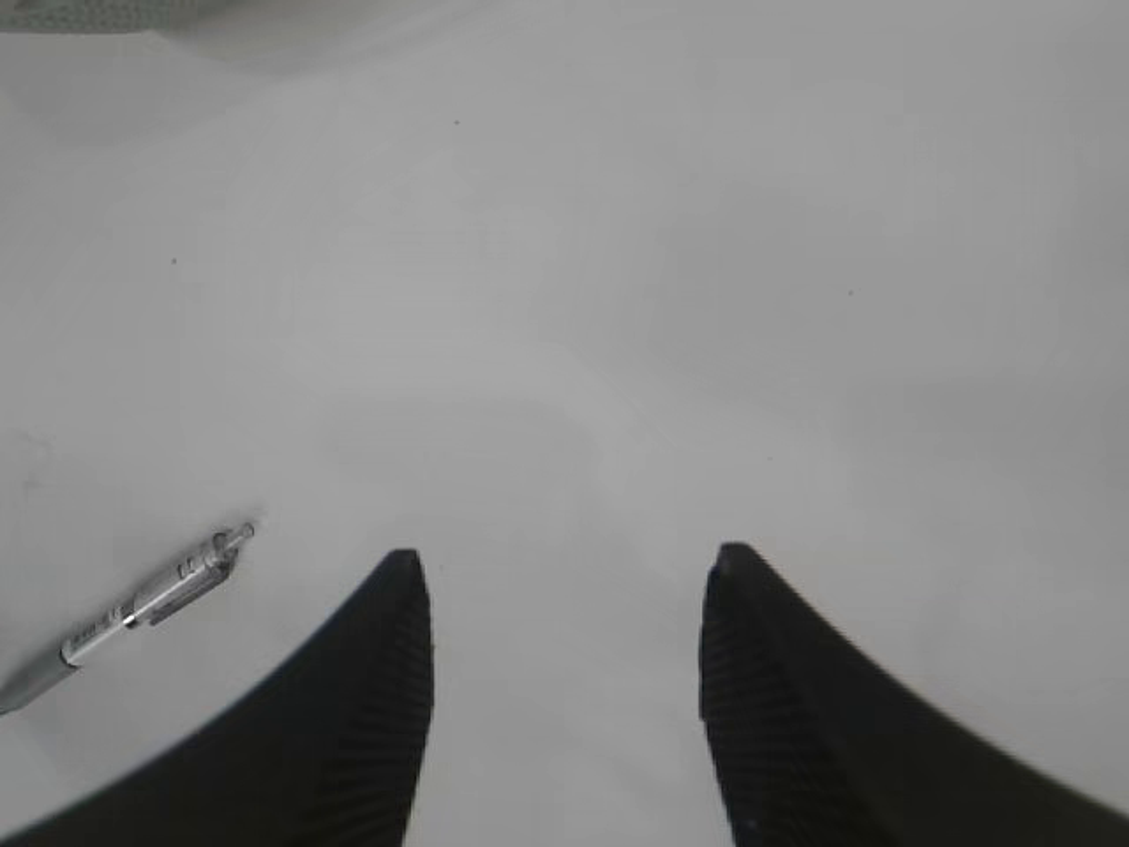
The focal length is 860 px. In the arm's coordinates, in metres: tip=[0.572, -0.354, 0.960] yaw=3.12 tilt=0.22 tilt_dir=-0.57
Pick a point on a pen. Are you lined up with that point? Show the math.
Pen: pixel (131, 613)
Going straight down, the gripper lands at: (649, 311)
Gap right in the picture ≈ -0.191 m
Gap up in the picture ≈ -0.119 m
Picture right, in the arm's axes = (cos(yaw), sin(yaw)) = (cos(3.12), sin(3.12)) = (-1.000, 0.022)
Picture up, in the arm's axes = (-sin(yaw), cos(yaw)) = (-0.022, -1.000)
Move = gap right × picture right + gap up × picture up = -0.191 × (-1.000, 0.022) + (-0.119) × (-0.022, -1.000) = (0.194, 0.115) m
New position = tip + move = (0.572, -0.354) + (0.194, 0.115) = (0.766, -0.239) m
Length of the move = √(0.194² + 0.115²) = 0.226 m
Lined up (within 0.02 m)? 0.226 ≥ 0.02, so no
